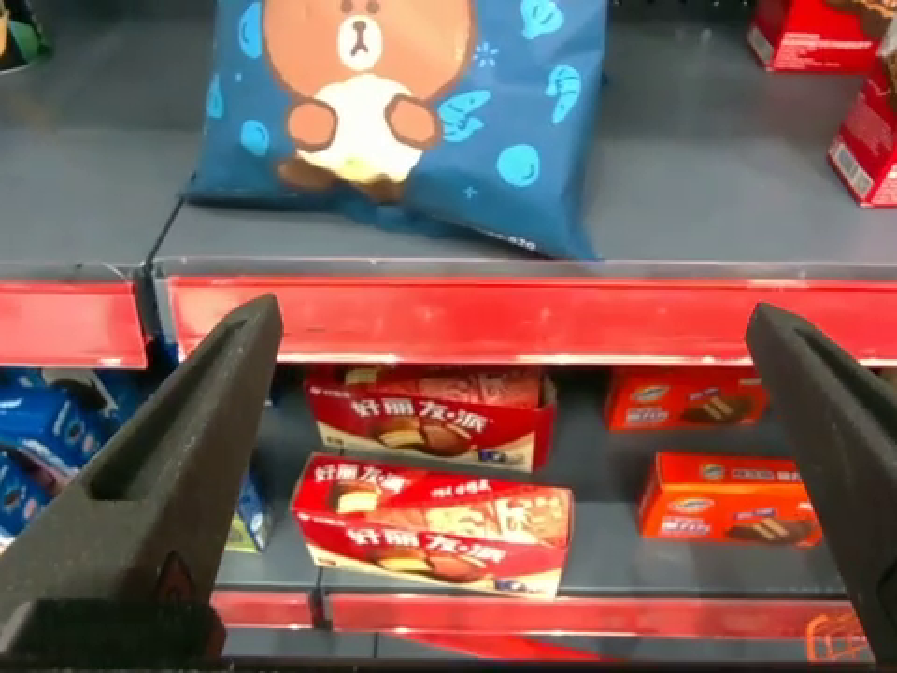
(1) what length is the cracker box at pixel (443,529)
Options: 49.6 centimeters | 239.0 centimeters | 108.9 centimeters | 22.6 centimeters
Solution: 22.6 centimeters
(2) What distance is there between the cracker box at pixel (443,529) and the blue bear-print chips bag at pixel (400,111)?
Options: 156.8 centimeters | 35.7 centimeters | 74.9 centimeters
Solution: 35.7 centimeters
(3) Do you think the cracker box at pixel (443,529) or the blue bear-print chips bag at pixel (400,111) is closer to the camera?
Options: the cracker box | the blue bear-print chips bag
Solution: the blue bear-print chips bag
